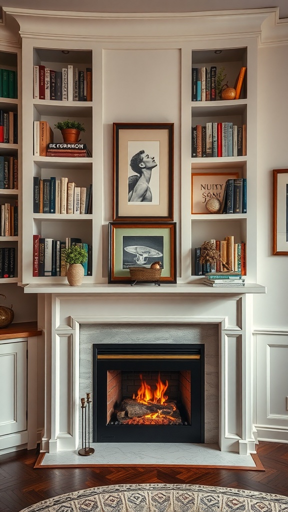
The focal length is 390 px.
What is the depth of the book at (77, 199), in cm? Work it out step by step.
Edges: (77, 187), (76, 214)
Actual size ≈ 20.5 cm
Size in pixels = sqrt((77 - 76)^2 + (214 - 187)^2) = 27 px
Distance from the camera = focal length * actual size / size in pixels = 390 * 20.5 / 27 = 296.1 cm
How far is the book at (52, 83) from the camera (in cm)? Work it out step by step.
Edges: (52, 70), (52, 100)
Actual size ≈ 22.5 cm
Size in pixels = 100 - 70 = 30 px
Distance from the camera = focal length * actual size / size in pixels = 390 * 22.5 / 30 = 292.5 cm
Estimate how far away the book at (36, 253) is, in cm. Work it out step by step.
Edges: (36, 234), (36, 276)
Actual size ≈ 31.1 cm
Size in pixels = 276 - 234 = 42 px
Distance from the camera = focal length * actual size / size in pixels = 390 * 31.1 / 42 = 288.8 cm
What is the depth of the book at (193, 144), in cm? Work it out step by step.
Edges: (194, 126), (194, 157)
Actual size ≈ 23.0 cm
Size in pixels = 157 - 126 = 31 px
Distance from the camera = focal length * actual size / size in pixels = 390 * 23.0 / 31 = 289.4 cm
